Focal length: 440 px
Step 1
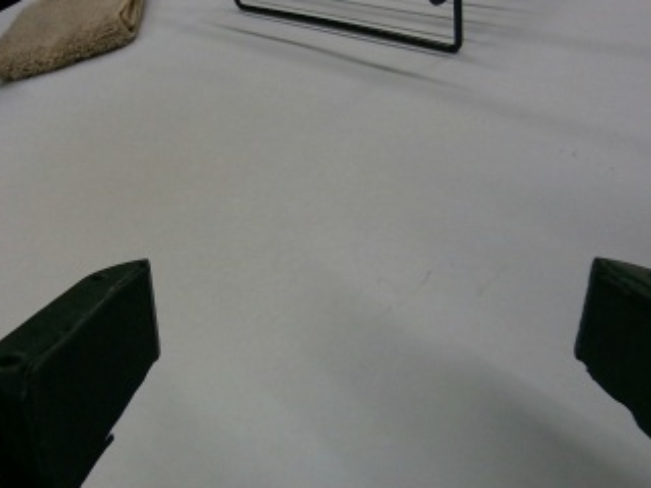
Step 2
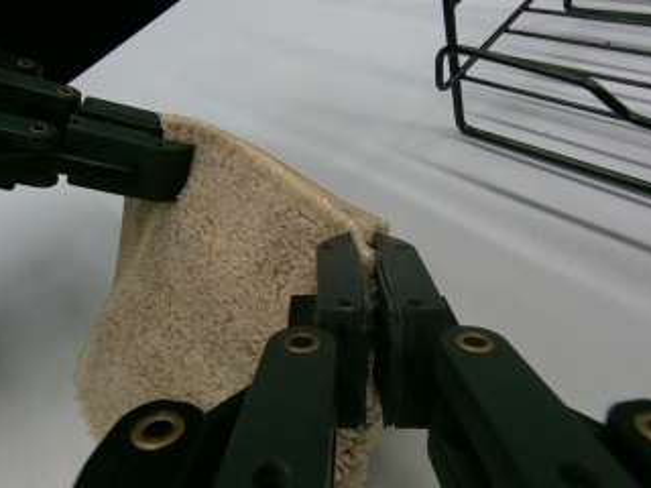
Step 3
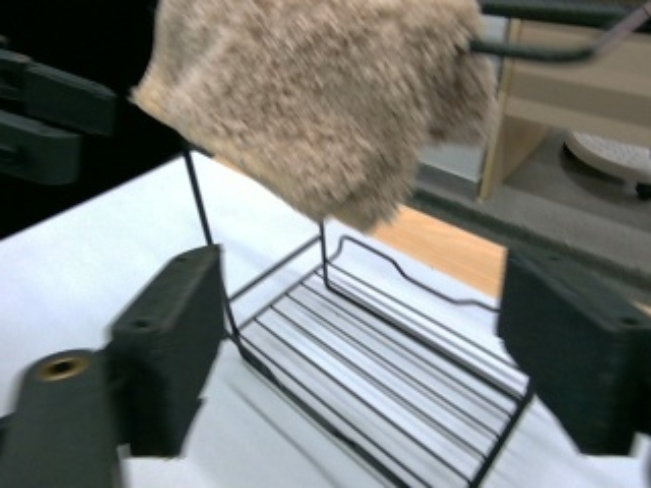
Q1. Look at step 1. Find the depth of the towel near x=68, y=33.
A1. The towel near x=68, y=33 sits about 36.9cm away.

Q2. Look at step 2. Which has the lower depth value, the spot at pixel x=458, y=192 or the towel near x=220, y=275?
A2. That would be the towel near x=220, y=275.

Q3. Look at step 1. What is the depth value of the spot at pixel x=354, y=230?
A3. It's roughly 17.8cm from the lens.

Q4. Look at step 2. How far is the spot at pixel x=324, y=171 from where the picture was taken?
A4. 23.4cm from the camera.

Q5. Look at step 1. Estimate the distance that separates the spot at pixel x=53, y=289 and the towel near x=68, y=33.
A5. Straight line: 27.8cm.

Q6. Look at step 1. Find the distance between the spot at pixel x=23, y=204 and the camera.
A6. Its depth is about 24.9cm.

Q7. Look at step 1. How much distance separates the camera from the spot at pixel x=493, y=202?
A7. It's roughly 17.0cm from the lens.

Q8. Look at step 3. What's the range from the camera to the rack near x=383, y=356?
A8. Looks like 35.9cm.

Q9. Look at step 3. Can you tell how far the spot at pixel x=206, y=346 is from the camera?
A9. The spot at pixel x=206, y=346 sits about 8.4cm away.

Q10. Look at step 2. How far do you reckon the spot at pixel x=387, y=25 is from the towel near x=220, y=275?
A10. About 22.6cm apart.

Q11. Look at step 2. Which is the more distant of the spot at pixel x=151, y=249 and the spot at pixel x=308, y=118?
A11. The spot at pixel x=308, y=118, it's more distant.

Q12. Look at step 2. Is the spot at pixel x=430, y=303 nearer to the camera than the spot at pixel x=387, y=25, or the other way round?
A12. Should be the spot at pixel x=430, y=303.

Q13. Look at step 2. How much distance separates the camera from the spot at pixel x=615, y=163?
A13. 18.5cm or so.

